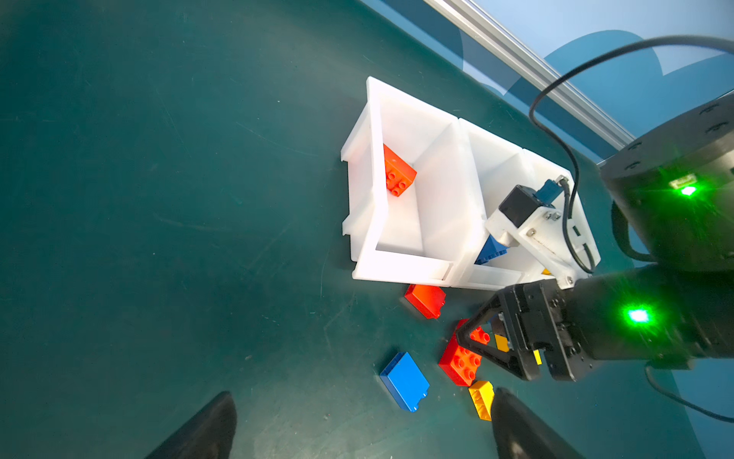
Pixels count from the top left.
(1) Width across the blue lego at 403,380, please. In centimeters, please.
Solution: About 3.4 centimeters.
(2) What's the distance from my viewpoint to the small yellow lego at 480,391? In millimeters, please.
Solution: About 274 millimeters.
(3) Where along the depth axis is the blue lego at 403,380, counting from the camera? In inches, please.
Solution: About 9.3 inches.
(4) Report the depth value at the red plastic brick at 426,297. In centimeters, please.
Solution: About 27.7 centimeters.
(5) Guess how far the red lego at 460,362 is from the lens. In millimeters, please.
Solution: About 268 millimeters.
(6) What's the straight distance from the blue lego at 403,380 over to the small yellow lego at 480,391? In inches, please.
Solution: About 4.0 inches.
